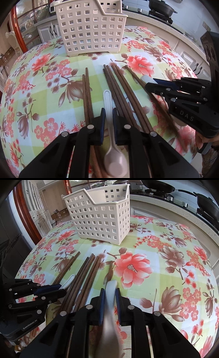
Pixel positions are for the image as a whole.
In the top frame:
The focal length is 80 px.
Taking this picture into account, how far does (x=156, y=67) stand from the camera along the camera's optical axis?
0.201 meters

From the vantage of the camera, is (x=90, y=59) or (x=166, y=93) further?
(x=90, y=59)

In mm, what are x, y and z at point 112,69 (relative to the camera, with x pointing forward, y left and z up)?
(180, -7, 45)

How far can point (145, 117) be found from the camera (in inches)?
4.98

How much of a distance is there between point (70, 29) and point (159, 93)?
212mm

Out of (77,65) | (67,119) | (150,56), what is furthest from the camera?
(150,56)

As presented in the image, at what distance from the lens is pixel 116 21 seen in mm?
134

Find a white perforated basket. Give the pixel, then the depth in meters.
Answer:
(90, 28), 0.141 meters

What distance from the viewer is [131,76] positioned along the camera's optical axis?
0.572 feet

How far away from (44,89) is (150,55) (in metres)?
0.303

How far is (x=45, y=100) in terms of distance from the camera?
13.2cm

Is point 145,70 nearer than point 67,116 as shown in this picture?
No

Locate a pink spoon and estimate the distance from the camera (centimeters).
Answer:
(114,161), 7.8 centimeters

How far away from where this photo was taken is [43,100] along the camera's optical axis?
13.1cm

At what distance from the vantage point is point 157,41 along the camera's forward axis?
305mm

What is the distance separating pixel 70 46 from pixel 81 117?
163 millimetres

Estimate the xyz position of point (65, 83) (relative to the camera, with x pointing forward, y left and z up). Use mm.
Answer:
(154, 89, 13)

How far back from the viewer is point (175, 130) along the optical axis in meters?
0.117

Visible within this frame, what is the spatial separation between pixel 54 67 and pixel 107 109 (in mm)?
167
